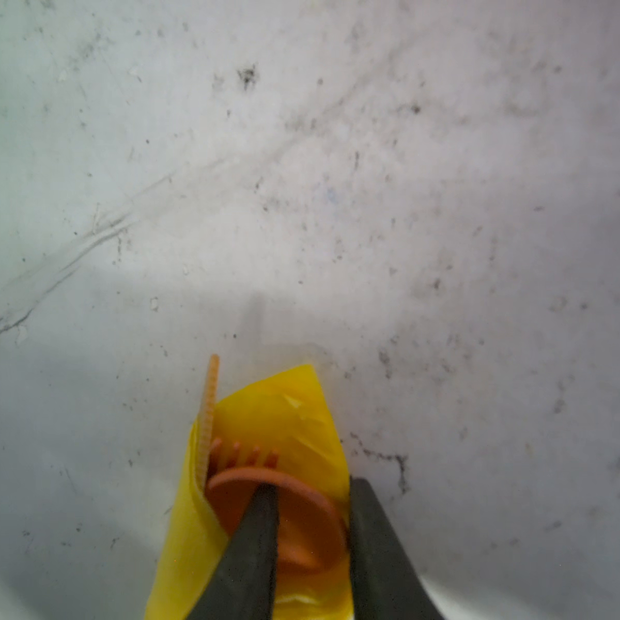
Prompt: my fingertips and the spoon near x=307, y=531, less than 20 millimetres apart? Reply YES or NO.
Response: YES

